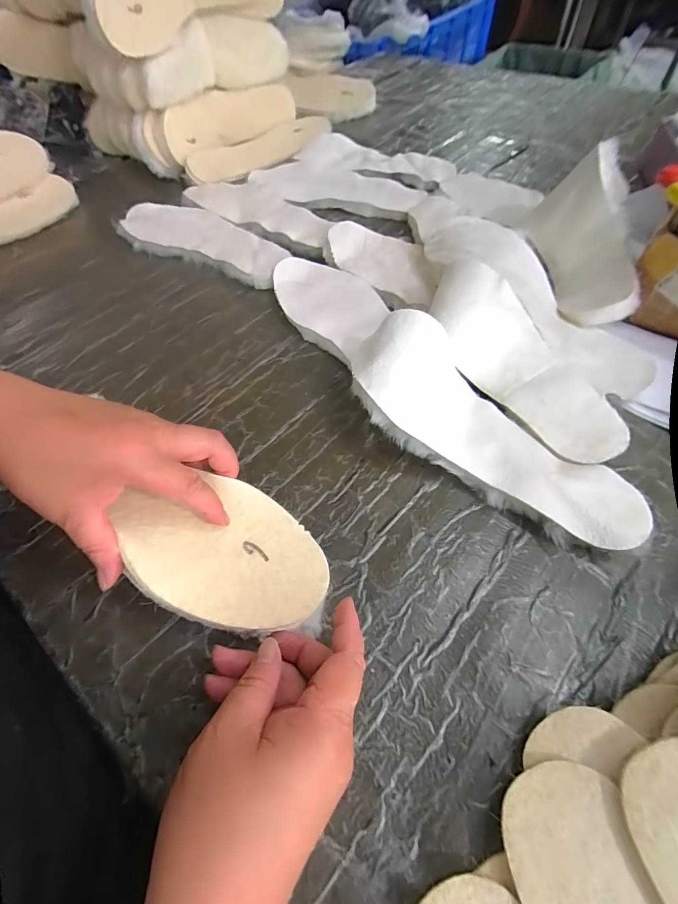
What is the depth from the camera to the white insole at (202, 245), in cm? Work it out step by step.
Edge pixels: (125, 215), (276, 264)
Actual span parallel to the image plane ≈ 21.3 cm
Span in the image = √((276 - 125)² + (264 - 215)²) = 159 px
Focal length ≈ 390 px
Depth = focal length · actual span / span in the image = 390 · 21.3 / 159 = 52.2 cm
